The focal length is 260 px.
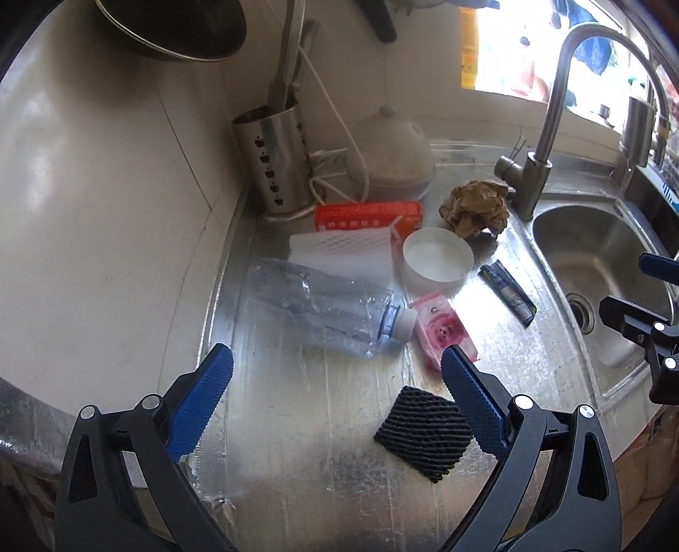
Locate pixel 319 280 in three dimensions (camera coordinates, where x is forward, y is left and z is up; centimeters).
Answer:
(26.1, 1.7, -0.2)

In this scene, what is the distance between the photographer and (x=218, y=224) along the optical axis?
30.0cm

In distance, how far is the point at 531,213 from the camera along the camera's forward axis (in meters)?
0.348

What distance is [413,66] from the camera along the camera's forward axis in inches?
12.00

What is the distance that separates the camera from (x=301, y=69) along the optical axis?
0.267 meters

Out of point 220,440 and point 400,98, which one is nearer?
point 220,440

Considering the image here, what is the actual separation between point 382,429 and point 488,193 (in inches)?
10.98

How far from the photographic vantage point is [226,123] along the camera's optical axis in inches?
12.73

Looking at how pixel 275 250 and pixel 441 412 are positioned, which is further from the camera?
pixel 275 250

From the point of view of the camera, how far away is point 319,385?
0.240 metres

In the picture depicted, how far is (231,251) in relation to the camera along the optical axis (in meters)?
0.311

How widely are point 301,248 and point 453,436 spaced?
0.872 feet

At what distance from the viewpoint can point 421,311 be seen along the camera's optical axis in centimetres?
25.1

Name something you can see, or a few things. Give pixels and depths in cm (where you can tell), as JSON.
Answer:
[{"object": "steel sink", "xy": [602, 272]}, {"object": "white cup", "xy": [436, 257], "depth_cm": 31.6}, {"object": "white dome lid", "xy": [397, 157], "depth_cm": 31.9}, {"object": "red box", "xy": [367, 214], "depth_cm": 31.9}, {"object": "pink packet", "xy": [443, 328], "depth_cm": 23.5}, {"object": "clear plastic bottle", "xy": [322, 309]}]

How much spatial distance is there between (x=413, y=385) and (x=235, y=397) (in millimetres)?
181

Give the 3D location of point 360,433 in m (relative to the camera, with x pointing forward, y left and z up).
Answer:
(0.207, -0.022, -0.140)

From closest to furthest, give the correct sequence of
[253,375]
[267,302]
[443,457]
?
[443,457] → [253,375] → [267,302]

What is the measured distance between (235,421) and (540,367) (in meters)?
0.328
